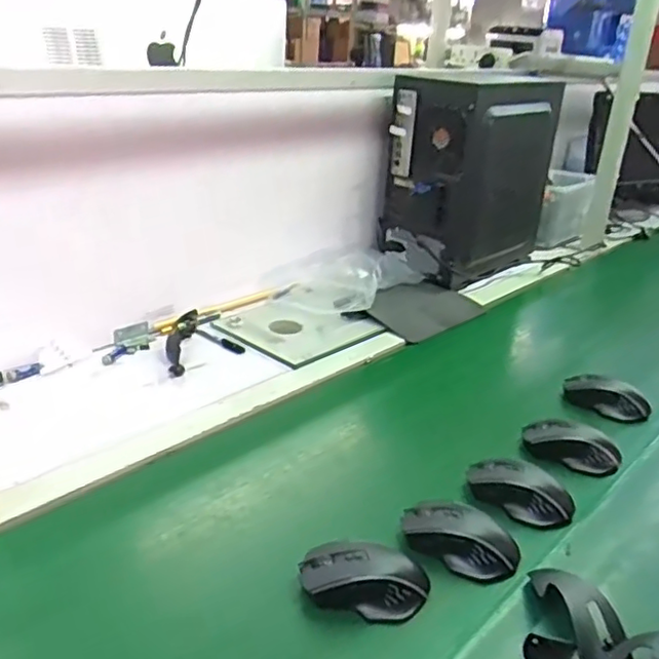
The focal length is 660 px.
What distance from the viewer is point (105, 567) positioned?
2.164ft

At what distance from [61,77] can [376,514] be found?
696 mm

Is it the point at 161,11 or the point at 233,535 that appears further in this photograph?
the point at 161,11

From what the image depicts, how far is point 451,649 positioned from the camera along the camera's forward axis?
55.7cm

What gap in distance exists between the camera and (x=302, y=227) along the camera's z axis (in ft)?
4.08

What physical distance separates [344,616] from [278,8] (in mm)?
1170

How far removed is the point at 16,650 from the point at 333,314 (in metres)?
0.72

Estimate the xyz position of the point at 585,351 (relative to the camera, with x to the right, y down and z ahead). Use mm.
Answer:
(576, 50, 1483)

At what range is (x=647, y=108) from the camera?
2.16m

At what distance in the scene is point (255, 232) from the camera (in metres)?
1.16

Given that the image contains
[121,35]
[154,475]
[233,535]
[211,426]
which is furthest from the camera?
[121,35]

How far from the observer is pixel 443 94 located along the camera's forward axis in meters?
1.18

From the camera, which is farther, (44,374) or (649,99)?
(649,99)

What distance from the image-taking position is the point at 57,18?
100.2 centimetres

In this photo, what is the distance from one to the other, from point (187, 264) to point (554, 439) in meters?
0.62

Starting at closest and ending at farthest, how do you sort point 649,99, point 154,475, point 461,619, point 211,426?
point 461,619 < point 154,475 < point 211,426 < point 649,99

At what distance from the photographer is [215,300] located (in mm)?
1130

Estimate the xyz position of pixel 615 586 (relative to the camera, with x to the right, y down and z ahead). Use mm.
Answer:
(280, 252, 645)

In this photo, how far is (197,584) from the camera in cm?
63.3

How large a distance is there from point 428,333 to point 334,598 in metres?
0.61

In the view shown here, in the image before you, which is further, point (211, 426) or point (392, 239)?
point (392, 239)

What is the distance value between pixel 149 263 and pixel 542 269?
84.9 centimetres

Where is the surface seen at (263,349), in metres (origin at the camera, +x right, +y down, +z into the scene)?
(-0.103, 0.031, 1.022)
